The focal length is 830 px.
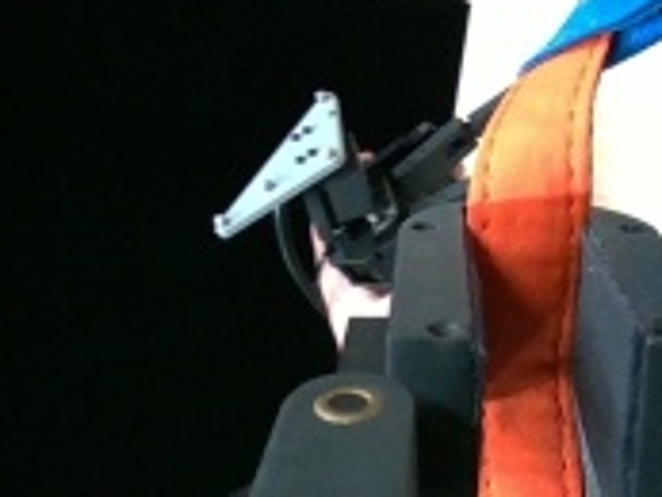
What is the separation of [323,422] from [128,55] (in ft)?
3.57

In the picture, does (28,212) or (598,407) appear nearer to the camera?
(598,407)

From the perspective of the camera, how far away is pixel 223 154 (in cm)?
115.1

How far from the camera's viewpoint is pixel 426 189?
0.46 m

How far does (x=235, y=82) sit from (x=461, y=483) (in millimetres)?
1091

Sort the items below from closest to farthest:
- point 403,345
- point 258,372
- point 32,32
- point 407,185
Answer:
1. point 403,345
2. point 407,185
3. point 32,32
4. point 258,372

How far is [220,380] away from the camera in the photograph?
121.9 centimetres

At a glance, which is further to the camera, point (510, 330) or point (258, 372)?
point (258, 372)

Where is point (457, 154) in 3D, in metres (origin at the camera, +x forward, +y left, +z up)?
(0.458, -0.072, 0.052)

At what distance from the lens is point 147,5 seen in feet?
3.56

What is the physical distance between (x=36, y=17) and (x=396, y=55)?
0.46m

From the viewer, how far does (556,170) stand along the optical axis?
0.341 ft

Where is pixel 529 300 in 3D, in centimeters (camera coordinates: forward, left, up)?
(10.8, -2.6, -0.7)

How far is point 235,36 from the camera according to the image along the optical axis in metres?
1.12

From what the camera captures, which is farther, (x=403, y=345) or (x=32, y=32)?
(x=32, y=32)

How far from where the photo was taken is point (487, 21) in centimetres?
59.8

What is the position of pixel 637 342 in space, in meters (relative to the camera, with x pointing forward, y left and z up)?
(0.075, -0.029, -0.009)

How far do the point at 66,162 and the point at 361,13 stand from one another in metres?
0.43

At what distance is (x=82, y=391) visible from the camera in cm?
117.9

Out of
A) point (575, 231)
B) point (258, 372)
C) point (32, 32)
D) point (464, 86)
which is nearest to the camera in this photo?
point (575, 231)

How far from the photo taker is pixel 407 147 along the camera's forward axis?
1.524 ft

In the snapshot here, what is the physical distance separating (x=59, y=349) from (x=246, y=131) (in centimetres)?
37.8
